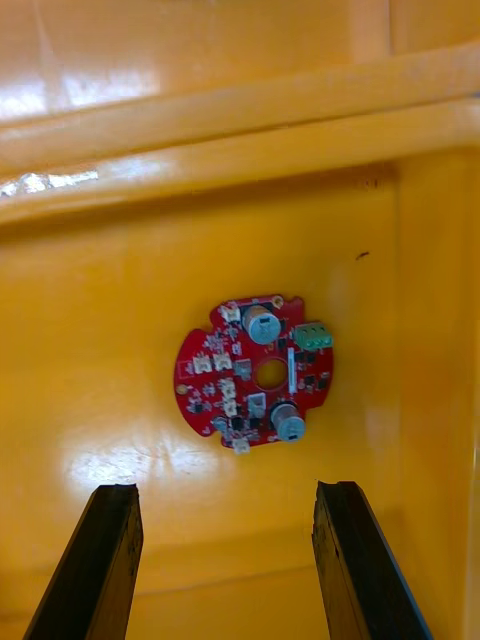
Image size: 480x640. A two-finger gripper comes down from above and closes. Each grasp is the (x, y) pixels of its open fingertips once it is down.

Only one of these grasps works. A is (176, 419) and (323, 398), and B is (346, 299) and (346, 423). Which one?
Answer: A

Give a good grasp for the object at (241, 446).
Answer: [[170, 329], [336, 328]]

